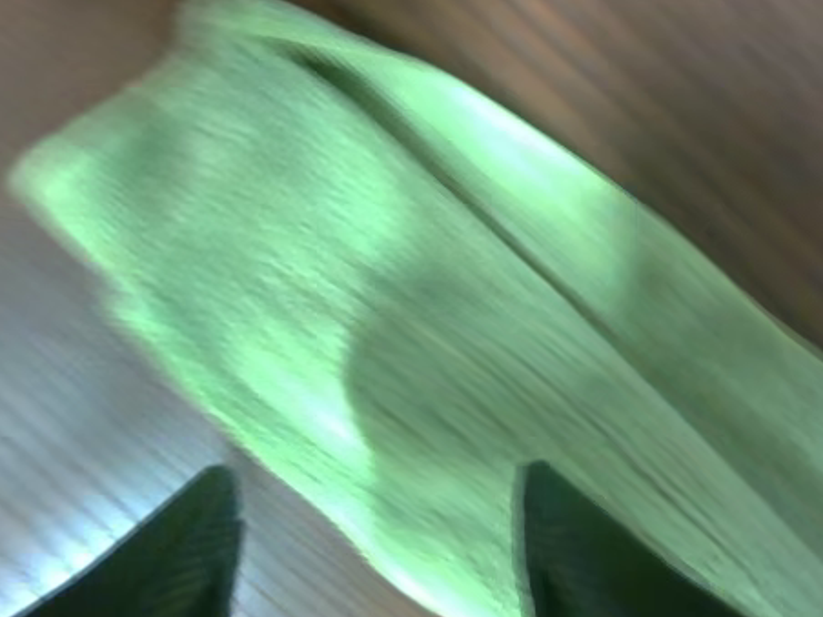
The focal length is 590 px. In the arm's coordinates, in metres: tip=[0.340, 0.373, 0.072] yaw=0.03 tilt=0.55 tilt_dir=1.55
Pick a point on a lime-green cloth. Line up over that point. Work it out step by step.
Lime-green cloth: pixel (425, 310)
Where the gripper would land: (362, 445)
Offset right in the image ≈ 0.018 m
Offset up in the image ≈ 0.040 m
Image right, in the arm's axes = (cos(yaw), sin(yaw)) = (cos(0.03), sin(0.03)) = (1.000, 0.030)
Image up, in the arm's axes = (-sin(yaw), cos(yaw)) = (-0.030, 1.000)
Move = offset right * image right + offset up * image up = 0.018 * (1.000, 0.030) + 0.040 * (-0.030, 1.000) = (0.017, 0.041) m
Target = tip + move = (0.340, 0.373) + (0.017, 0.041) = (0.357, 0.414) m
Length of the move = sqrt(0.017^2 + 0.041^2) = 0.044 m
Lined up to begin with (within 0.02 m)? 0.044 >= 0.02, so no
